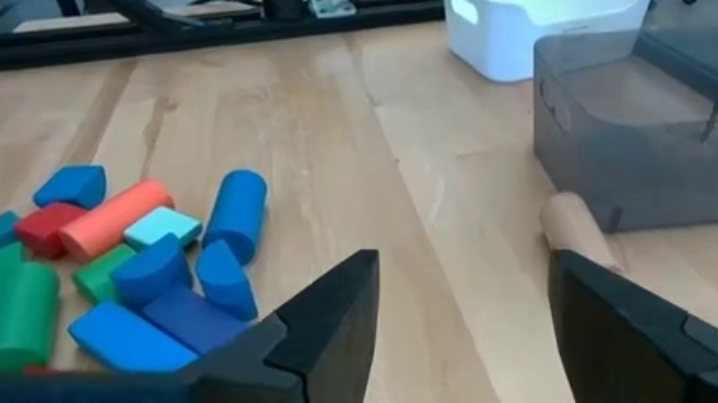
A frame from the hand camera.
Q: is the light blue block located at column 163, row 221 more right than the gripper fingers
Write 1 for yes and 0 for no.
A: 0
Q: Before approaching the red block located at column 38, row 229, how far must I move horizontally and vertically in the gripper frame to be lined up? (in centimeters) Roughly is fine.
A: Shift 24 cm to the left and 8 cm down.
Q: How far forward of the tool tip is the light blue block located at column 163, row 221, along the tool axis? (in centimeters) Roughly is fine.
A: Roughly 19 cm.
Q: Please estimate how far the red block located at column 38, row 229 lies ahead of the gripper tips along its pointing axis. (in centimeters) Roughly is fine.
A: I'd say 18 cm.
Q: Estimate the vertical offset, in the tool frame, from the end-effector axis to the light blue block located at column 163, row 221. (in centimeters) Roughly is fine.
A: It's 8 cm down in the gripper's frame.
